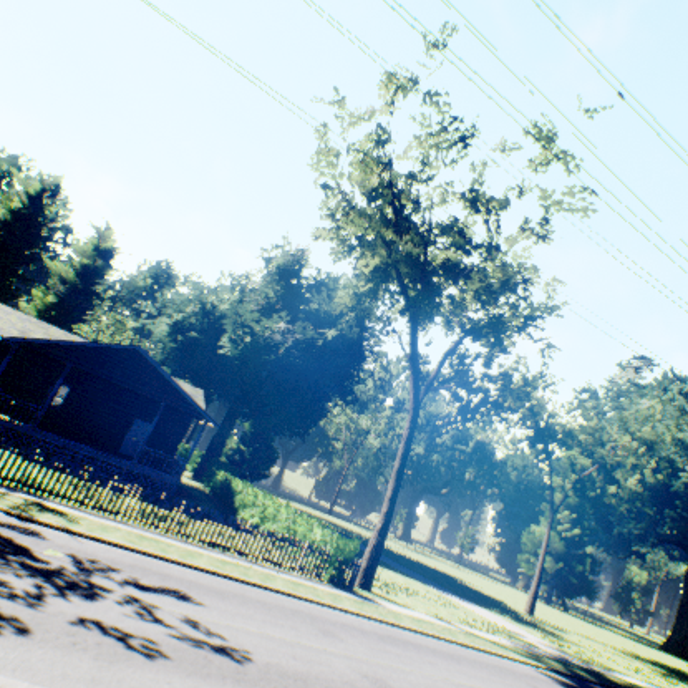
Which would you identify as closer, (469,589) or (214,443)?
(469,589)

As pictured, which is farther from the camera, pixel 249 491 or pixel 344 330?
pixel 344 330

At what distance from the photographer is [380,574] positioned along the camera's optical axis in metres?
31.6

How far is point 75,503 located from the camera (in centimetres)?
1804

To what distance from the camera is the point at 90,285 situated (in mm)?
70263

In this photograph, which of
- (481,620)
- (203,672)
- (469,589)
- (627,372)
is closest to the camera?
(203,672)

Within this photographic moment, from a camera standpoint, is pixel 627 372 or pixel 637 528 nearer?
pixel 637 528

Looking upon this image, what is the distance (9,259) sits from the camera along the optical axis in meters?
60.2

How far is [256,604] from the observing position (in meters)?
14.5

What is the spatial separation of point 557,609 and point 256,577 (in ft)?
208

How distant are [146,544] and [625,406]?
69.0 meters

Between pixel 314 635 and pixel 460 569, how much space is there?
6424 centimetres

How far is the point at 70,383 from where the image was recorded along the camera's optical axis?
32816 mm

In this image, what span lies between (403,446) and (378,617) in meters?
8.69

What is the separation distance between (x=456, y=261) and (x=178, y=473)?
19.5m

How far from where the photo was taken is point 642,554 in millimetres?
66034

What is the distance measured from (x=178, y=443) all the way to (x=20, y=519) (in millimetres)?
20836

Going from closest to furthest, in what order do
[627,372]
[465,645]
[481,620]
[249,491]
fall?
1. [465,645]
2. [481,620]
3. [249,491]
4. [627,372]

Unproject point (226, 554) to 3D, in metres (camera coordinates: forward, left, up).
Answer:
(19.29, 4.04, -7.40)

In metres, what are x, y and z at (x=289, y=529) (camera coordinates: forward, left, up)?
(25.66, 2.46, -8.78)

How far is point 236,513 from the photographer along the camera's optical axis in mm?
34990

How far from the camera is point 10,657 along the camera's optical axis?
7.35 meters

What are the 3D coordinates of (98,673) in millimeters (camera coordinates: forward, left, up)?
(7727, 3330, -4535)
